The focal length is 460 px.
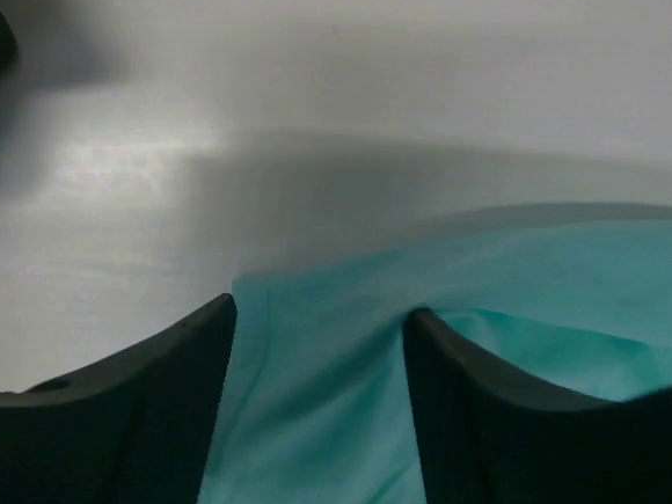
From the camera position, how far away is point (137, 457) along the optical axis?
76 mm

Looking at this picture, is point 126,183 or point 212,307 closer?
point 212,307

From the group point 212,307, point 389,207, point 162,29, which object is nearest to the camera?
point 212,307

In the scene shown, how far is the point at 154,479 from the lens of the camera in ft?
0.275

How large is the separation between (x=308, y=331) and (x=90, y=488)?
4.60 inches

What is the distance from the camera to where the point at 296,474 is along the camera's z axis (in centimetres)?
19.1

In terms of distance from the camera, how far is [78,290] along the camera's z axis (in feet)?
0.623

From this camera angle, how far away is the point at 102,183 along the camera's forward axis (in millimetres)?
182

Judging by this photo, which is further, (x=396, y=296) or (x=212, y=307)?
(x=396, y=296)

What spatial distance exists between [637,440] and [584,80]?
0.214m

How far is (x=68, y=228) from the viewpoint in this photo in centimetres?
18.4

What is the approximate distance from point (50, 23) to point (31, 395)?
157 millimetres

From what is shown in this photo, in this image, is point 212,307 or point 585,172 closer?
point 212,307

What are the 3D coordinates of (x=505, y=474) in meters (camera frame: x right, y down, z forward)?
(0.023, 0.030, 0.061)

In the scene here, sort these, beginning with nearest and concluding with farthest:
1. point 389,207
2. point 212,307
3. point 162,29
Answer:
1. point 212,307
2. point 162,29
3. point 389,207

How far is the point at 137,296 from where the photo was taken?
19.5 centimetres

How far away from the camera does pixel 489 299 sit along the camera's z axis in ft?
0.610

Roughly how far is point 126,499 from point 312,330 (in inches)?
4.25

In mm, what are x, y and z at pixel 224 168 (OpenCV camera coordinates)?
(-46, -35, 189)

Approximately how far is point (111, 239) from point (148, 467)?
5.10 inches

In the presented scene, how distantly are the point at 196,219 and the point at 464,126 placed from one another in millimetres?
124

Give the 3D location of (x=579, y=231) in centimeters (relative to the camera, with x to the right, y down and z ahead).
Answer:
(10.8, -0.9, 20.0)

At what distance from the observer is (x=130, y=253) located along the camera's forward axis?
0.624ft
